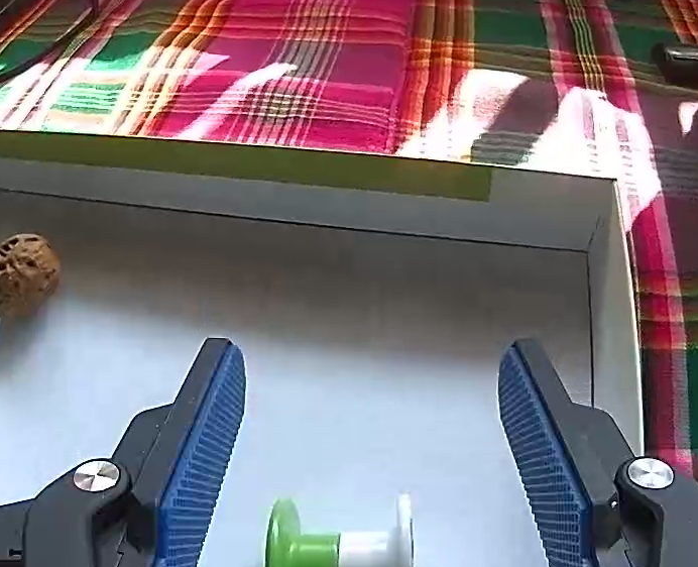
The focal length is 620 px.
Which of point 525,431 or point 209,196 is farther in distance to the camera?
point 209,196

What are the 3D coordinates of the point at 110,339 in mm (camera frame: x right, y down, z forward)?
(-77, 20, 190)

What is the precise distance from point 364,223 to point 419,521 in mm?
97

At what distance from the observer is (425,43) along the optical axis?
276mm

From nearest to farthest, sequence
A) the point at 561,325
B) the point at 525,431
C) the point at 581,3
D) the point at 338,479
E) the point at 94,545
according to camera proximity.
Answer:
the point at 94,545 → the point at 525,431 → the point at 338,479 → the point at 561,325 → the point at 581,3

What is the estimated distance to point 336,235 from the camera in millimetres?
208

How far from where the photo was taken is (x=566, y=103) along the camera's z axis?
0.24 meters

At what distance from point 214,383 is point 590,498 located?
0.209ft

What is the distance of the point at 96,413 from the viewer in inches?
6.89

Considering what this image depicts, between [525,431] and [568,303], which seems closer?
[525,431]

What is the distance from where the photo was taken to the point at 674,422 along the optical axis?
0.16 metres

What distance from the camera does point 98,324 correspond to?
0.19m

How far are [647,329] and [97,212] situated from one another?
0.651 ft

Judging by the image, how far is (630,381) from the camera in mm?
136

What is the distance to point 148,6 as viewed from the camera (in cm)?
31.7

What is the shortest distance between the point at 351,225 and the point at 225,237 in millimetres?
44

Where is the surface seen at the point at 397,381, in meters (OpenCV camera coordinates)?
(0.014, 0.028, 0.176)

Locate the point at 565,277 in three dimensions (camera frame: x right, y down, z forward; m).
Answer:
(0.069, -0.001, 0.190)

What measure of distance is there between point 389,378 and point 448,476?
3.4cm

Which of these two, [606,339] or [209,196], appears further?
[209,196]

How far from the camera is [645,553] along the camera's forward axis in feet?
0.23

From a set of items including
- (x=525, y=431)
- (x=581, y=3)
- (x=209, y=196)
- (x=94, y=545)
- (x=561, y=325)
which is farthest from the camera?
(x=581, y=3)

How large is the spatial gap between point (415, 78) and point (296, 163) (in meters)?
0.10
